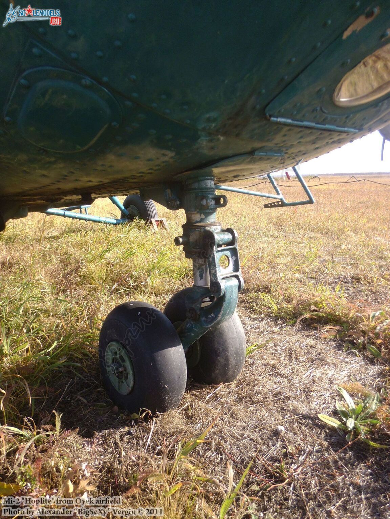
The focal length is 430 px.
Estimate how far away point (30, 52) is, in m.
0.927
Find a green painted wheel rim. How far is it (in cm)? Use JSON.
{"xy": [119, 368], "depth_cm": 153.8}
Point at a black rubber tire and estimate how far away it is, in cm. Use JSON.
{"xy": [145, 357], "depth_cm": 144.2}
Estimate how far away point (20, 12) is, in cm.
89.1
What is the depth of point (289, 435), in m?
1.456
